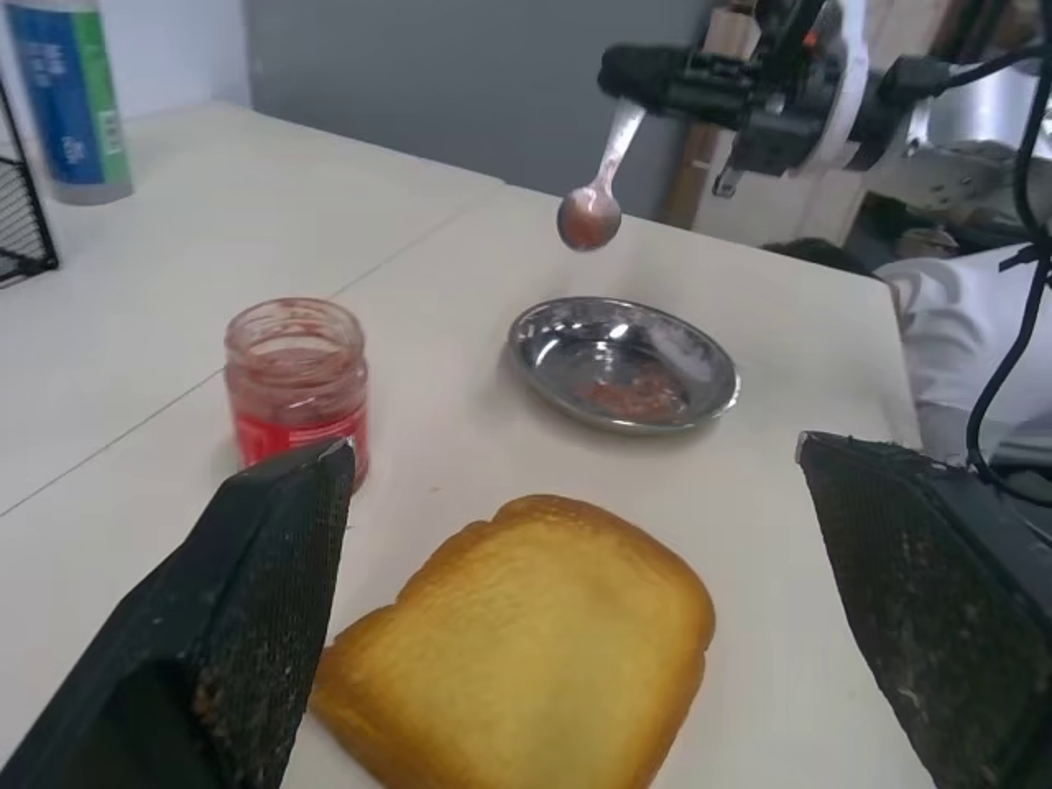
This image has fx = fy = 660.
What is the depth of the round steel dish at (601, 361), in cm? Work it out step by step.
True span: about 13.5 cm
Edge pixels: (508, 338), (737, 395)
Apparent span = sqrt((737 - 508)^2 + (395 - 338)^2) = 236 px
Depth = focal length * true span / apparent span = 660 * 13.5 / 236 = 37.8 cm
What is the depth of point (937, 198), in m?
0.313
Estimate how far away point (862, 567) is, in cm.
8.3
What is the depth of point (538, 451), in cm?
33.6
